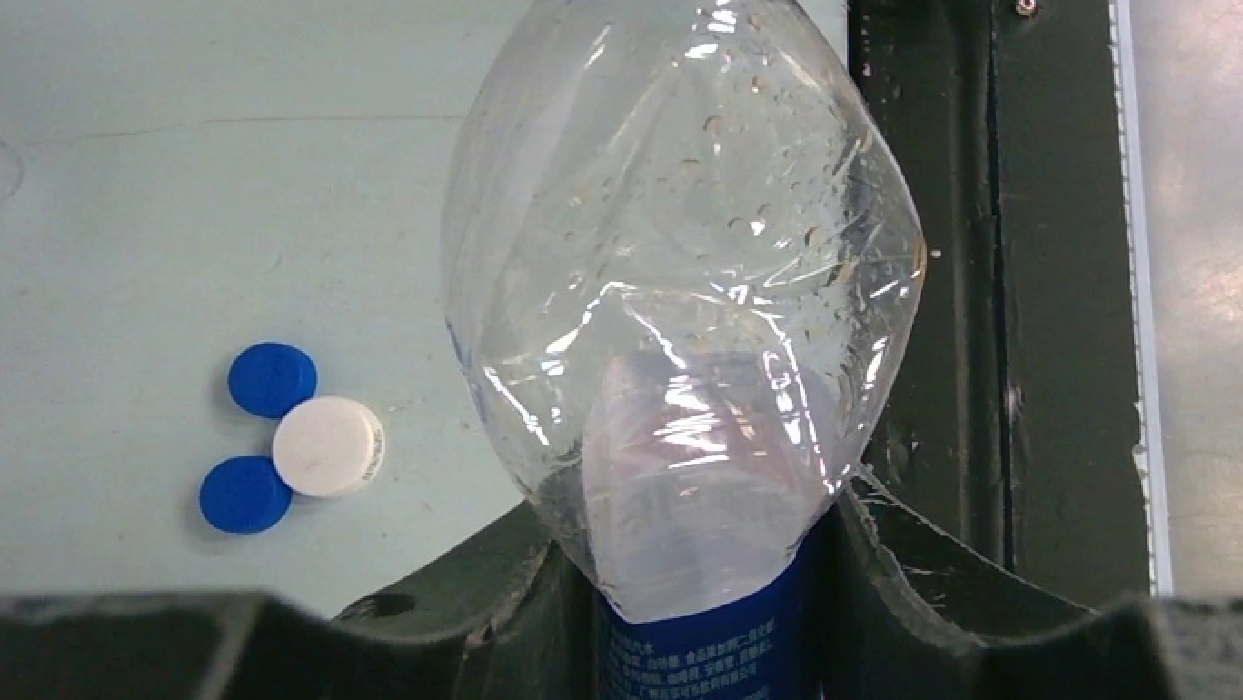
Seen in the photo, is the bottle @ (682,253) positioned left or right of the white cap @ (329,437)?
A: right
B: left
A
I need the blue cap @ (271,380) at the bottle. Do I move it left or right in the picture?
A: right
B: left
A
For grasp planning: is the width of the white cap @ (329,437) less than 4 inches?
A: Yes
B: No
A
